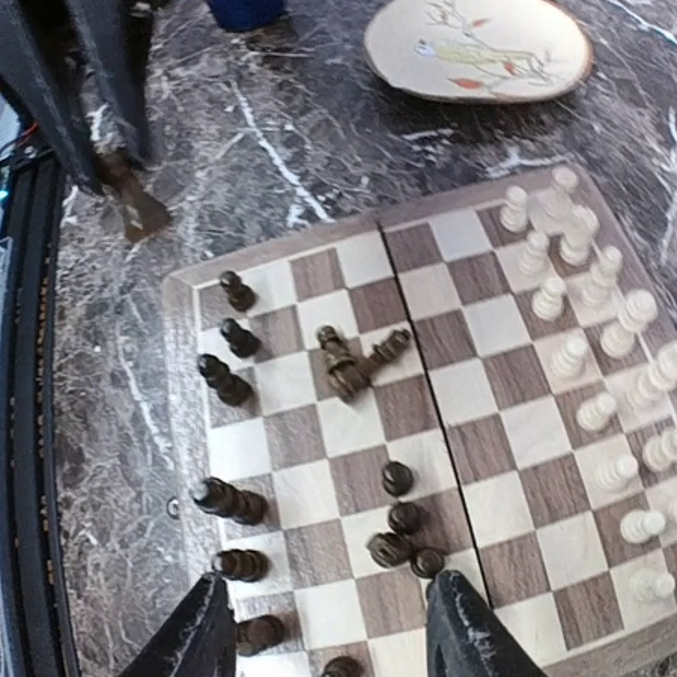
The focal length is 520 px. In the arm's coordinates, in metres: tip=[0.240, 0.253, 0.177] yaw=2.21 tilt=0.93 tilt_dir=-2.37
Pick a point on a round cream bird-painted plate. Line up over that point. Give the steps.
Round cream bird-painted plate: pixel (468, 44)
Going straight down, the gripper lands at: (385, 585)
Gap right in the picture ≈ 0.096 m
Gap up in the picture ≈ 0.413 m
Picture right, in the arm's axes = (cos(yaw), sin(yaw)) = (cos(2.21), sin(2.21)) = (-0.597, 0.803)
Picture up, in the arm's axes = (-sin(yaw), cos(yaw)) = (-0.803, -0.597)
Move = gap right * picture right + gap up * picture up = 0.096 * (-0.597, 0.803) + 0.413 * (-0.803, -0.597) = (-0.389, -0.169) m
Target = tip + move = (0.240, 0.253) + (-0.389, -0.169) = (-0.149, 0.084) m
Length of the move = sqrt((-0.389)^2 + (-0.169)^2) = 0.424 m
Lined up before moving (within 0.02 m)? 0.424 >= 0.02, so no
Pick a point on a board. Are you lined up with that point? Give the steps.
Board: pixel (468, 409)
Going straight down, the gripper lands at: (385, 585)
Gap right in the picture ≈ 0.043 m
Gap up in the picture ≈ 0.084 m
Picture right, in the arm's axes = (cos(yaw), sin(yaw)) = (cos(2.21), sin(2.21)) = (-0.597, 0.803)
Picture up, in the arm's axes = (-sin(yaw), cos(yaw)) = (-0.803, -0.597)
Move = gap right * picture right + gap up * picture up = 0.043 * (-0.597, 0.803) + 0.084 * (-0.803, -0.597) = (-0.093, -0.016) m
Target = tip + move = (0.240, 0.253) + (-0.093, -0.016) = (0.147, 0.237) m
Length of the move = sqrt((-0.093)^2 + (-0.016)^2) = 0.094 m
Lined up (within 0.02 m)? 0.094 >= 0.02, so no
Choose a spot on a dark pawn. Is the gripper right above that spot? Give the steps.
Dark pawn: pixel (244, 345)
Going straight down, the gripper lands at: (385, 585)
Gap right in the picture ≈ -0.072 m
Gap up in the picture ≈ 0.126 m
Picture right, in the arm's axes = (cos(yaw), sin(yaw)) = (cos(2.21), sin(2.21)) = (-0.597, 0.803)
Picture up, in the arm's axes = (-sin(yaw), cos(yaw)) = (-0.803, -0.597)
Move = gap right * picture right + gap up * picture up = -0.072 * (-0.597, 0.803) + 0.126 * (-0.803, -0.597) = (-0.058, -0.133) m
Target = tip + move = (0.240, 0.253) + (-0.058, -0.133) = (0.182, 0.120) m
Length of the move = sqrt((-0.058)^2 + (-0.133)^2) = 0.145 m
Lined up (within 0.02 m)? 0.145 >= 0.02, so no
